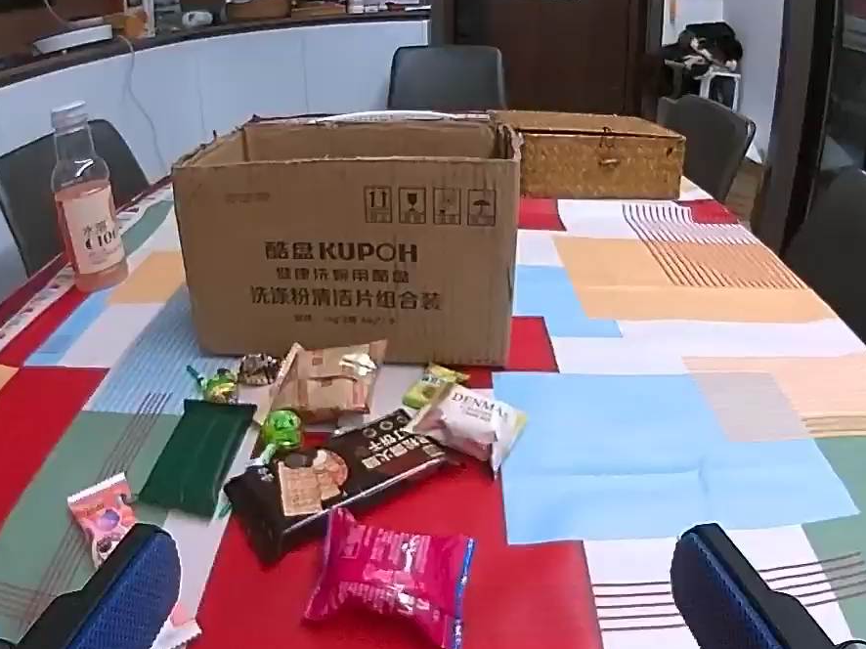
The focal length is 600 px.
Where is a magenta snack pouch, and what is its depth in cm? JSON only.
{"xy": [392, 573], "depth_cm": 25.0}
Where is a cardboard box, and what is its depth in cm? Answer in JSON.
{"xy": [354, 229], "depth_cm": 38.0}
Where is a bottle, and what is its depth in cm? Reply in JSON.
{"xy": [82, 180], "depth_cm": 51.6}
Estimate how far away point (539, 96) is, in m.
2.536
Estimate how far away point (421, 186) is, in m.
0.360
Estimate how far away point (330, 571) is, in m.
0.260
